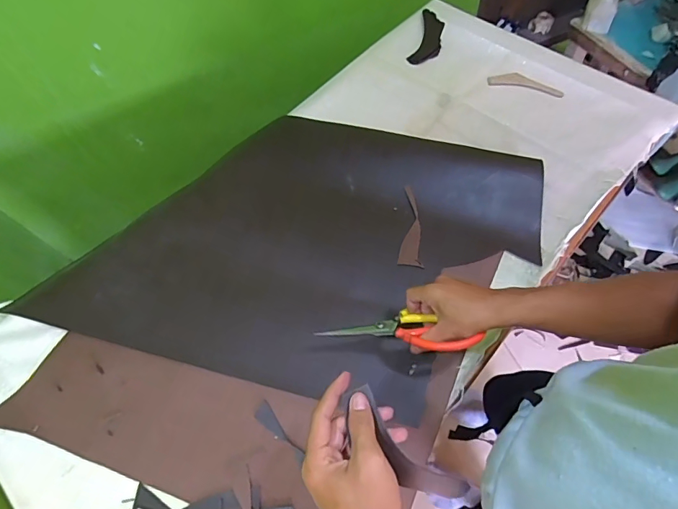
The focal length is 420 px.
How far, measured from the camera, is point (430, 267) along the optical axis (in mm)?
675

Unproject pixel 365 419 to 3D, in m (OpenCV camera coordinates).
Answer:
(0.024, 0.139, 0.365)

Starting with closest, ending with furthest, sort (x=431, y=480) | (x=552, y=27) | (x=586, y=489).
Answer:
(x=586, y=489) < (x=431, y=480) < (x=552, y=27)

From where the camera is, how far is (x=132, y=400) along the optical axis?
62.7 centimetres

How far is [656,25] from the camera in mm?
1039

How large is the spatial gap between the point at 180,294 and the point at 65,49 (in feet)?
2.44

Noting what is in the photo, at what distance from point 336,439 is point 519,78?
0.82 metres

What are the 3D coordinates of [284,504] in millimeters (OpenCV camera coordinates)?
(-66, 308, 548)

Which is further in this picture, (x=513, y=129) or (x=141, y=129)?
(x=141, y=129)

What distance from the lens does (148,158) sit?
53.85 inches

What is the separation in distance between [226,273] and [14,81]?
797mm

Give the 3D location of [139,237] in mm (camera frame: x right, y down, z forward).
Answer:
(-339, -30, 748)

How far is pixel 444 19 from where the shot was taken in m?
0.96

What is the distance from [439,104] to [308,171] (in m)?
0.32

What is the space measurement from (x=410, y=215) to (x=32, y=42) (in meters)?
0.97

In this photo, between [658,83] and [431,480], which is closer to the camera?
[431,480]

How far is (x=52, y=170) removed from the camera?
127.0 cm

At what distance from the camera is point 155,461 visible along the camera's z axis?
0.59 m

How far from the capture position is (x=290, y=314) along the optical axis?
2.156 feet

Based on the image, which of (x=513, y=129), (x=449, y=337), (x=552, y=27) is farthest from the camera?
(x=552, y=27)

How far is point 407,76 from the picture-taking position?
909 millimetres

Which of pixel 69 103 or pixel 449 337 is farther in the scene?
pixel 69 103

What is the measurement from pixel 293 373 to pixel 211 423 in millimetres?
125
